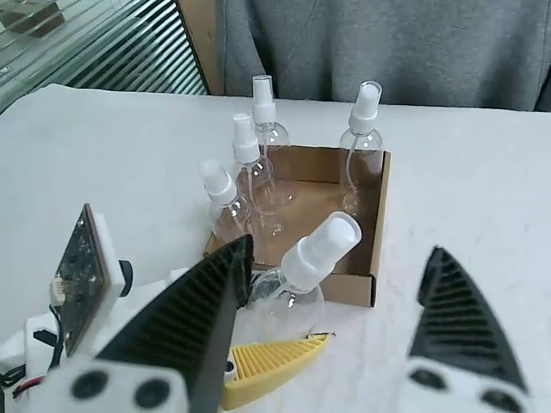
- Which of the point at (329, 135) and the point at (435, 338) is the camera farther from?
= point at (329, 135)
- What's the distance from my viewpoint to the point at (11, 351)? Use mm. A rough figure will do. Leave out the unit.
= 370
- I wonder if the point at (108, 357) is further away from the camera than the point at (296, 210). Return a boolean.
= false
- What's the distance between the point at (329, 135) and the point at (11, 351)? Use mm. A rough figure will do. Leave out the unit.
= 432
- Identify whichever of the point at (482, 135) and the point at (209, 332) lies farther from the camera.
= point at (482, 135)
